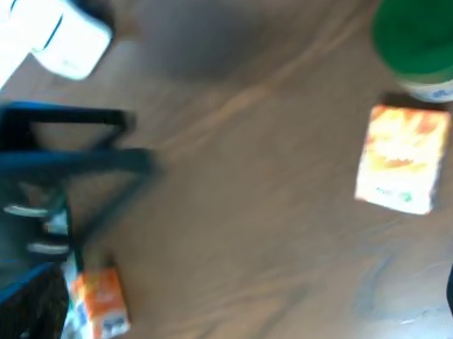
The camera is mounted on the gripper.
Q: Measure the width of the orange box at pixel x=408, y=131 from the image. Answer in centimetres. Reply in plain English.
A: About 5.4 cm across.
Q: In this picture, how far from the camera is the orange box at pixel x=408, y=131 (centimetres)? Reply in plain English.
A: 27.3 cm or so.
